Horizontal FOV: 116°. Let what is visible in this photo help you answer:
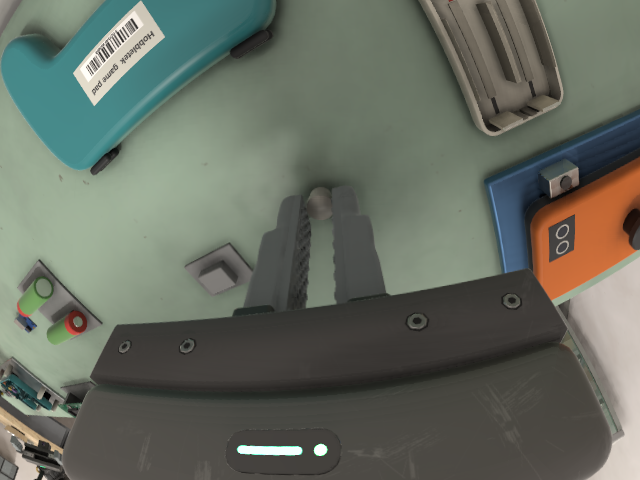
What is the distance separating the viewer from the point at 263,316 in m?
0.069

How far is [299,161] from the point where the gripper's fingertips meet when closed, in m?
0.026

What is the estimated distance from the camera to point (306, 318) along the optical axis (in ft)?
0.215

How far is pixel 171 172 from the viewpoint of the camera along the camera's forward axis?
0.155 metres

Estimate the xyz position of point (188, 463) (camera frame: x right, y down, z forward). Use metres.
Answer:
(-0.022, 0.038, 0.041)

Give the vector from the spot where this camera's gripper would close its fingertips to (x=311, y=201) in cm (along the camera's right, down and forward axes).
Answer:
(-0.5, -0.3, -0.5)

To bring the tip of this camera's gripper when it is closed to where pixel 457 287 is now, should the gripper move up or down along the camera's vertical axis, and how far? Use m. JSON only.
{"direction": "down", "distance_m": 0.025}

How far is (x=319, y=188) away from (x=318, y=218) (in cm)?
1.5

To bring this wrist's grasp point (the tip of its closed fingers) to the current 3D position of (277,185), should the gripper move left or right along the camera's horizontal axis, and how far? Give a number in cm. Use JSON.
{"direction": "left", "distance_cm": 2.3}

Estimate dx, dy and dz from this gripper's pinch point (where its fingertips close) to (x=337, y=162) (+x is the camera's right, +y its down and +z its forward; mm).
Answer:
(8, -23, 1)

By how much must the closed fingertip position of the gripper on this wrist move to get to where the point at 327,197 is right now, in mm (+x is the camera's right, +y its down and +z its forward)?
(3, -5, -6)

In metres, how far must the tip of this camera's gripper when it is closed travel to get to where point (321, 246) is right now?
0.036

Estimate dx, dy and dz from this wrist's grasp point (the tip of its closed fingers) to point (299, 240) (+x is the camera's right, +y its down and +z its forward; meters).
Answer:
(-0.008, 0.015, -0.031)

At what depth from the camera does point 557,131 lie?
0.443ft

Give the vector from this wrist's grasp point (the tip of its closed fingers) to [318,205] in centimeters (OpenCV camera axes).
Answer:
(-0.1, -0.1, -0.3)

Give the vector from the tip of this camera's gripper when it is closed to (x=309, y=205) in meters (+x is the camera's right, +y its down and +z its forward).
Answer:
(-0.006, -0.001, -0.003)

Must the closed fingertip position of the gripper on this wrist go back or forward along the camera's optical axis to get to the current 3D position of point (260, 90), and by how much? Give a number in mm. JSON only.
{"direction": "back", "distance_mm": 20}

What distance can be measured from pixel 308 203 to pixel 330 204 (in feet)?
0.034

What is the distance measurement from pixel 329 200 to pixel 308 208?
0.011 meters

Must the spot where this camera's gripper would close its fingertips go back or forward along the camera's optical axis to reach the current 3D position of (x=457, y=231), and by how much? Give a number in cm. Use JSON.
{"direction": "forward", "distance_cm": 2.3}
